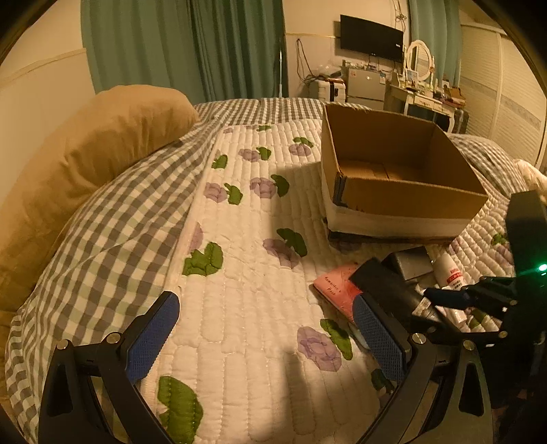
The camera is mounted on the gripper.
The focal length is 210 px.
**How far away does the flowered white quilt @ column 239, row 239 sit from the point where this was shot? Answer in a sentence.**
The estimated depth of the flowered white quilt @ column 239, row 239 from the camera is 8.2 in.

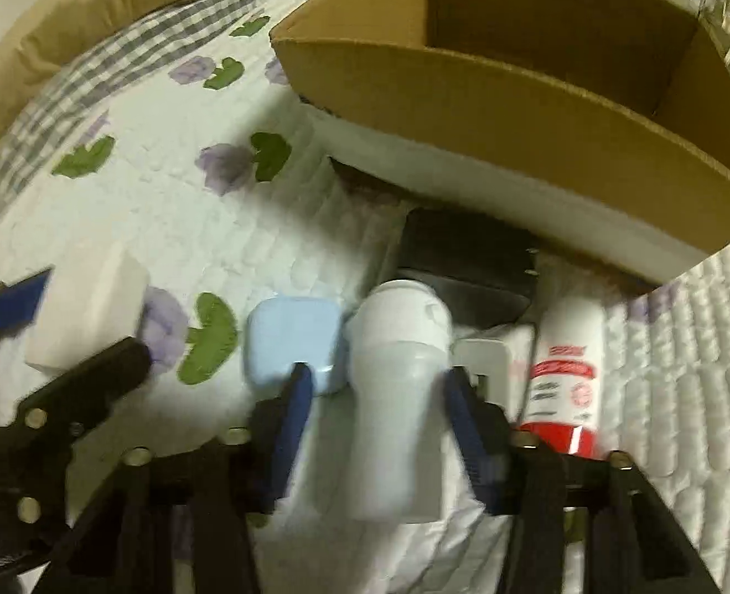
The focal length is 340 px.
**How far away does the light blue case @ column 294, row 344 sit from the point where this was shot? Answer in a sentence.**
The estimated depth of the light blue case @ column 294, row 344 from the camera is 6.1 in.

